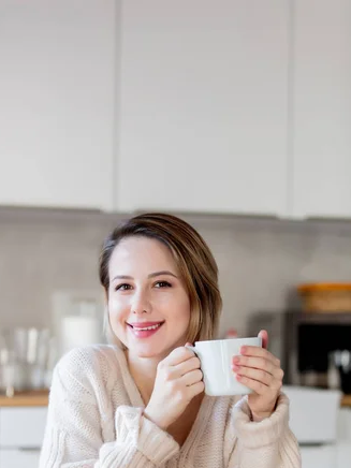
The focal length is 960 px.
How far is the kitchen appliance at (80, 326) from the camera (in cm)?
358.4
